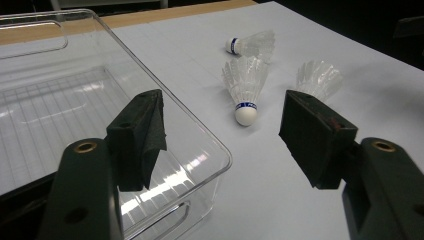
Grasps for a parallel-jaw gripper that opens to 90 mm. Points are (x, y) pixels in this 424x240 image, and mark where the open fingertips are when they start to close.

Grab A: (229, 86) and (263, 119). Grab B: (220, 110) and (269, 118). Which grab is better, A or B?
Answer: B

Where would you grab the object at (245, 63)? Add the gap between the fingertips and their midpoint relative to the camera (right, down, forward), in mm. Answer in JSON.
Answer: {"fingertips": [[217, 72], [269, 81]], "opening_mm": 70, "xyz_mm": [40, -58, 282]}

